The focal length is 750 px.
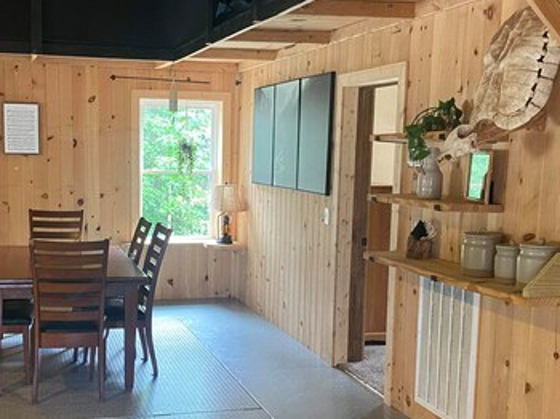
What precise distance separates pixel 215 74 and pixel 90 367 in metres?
3.34

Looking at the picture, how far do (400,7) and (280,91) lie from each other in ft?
6.61

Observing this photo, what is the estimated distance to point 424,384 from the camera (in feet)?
13.4

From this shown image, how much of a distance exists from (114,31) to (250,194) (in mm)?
1993

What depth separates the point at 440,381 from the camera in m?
3.92

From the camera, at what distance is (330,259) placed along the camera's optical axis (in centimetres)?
523

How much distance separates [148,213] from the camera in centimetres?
723

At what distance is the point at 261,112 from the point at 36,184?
7.20ft

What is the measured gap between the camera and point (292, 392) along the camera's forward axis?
15.1ft

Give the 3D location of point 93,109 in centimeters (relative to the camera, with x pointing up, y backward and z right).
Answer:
(93, -690, -174)

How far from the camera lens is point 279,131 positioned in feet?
19.9

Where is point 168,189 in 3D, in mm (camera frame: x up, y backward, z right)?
(196, -7283, -1091)

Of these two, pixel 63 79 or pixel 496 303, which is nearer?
pixel 496 303

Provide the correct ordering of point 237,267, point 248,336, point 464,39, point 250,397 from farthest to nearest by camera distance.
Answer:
point 237,267
point 248,336
point 250,397
point 464,39

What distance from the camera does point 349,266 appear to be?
5.09 m

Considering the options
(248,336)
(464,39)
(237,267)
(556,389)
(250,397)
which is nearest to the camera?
(556,389)

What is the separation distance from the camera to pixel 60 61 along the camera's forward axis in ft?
21.6

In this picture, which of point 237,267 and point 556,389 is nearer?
point 556,389

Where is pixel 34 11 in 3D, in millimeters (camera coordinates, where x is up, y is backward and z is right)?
(1479, -5529, -1837)

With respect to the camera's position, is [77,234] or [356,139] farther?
[77,234]

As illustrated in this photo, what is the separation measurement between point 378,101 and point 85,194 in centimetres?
282

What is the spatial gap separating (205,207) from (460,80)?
4.03 metres

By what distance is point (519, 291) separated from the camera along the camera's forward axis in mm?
3000
